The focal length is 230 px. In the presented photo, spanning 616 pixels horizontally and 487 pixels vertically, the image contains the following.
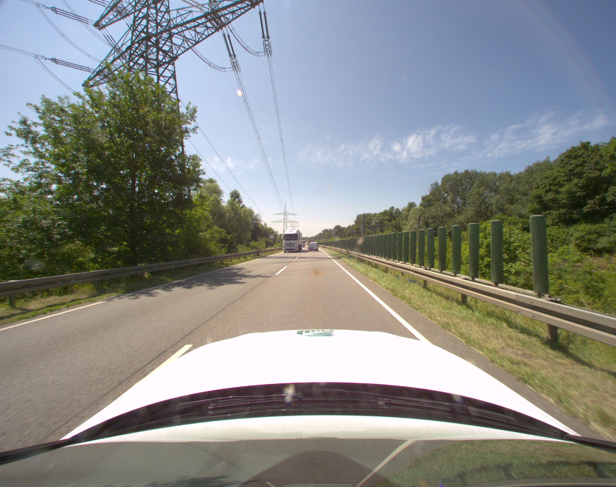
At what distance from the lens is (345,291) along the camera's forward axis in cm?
725

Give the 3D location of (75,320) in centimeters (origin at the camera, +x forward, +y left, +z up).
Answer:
(473, 486, -159)

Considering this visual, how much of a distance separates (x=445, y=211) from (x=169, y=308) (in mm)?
64627

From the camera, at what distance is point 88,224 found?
10.1 m

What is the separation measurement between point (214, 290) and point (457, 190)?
68.4 meters

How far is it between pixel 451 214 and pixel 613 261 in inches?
2668

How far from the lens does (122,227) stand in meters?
11.6

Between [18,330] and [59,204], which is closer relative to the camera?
[18,330]

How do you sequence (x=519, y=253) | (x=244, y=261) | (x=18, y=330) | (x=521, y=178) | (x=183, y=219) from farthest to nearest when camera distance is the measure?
1. (x=521, y=178)
2. (x=244, y=261)
3. (x=183, y=219)
4. (x=519, y=253)
5. (x=18, y=330)

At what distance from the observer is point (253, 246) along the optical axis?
5122 cm

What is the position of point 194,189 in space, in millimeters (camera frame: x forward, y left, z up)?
(16040, 8204, 3600)

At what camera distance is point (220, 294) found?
7.04m

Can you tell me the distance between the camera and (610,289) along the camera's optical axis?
5.22 meters

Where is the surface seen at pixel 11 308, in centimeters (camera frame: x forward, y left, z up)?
(530, 692, -149)

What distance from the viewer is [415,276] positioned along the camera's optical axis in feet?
24.5

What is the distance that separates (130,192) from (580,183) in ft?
149

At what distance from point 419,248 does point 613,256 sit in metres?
4.67

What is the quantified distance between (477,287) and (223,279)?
921cm

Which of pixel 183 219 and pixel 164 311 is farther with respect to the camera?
pixel 183 219

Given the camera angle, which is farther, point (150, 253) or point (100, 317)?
point (150, 253)

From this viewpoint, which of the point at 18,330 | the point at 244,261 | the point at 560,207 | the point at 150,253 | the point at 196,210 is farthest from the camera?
the point at 560,207

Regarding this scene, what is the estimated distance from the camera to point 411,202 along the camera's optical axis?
7981 centimetres

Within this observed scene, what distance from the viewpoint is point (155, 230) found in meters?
12.2
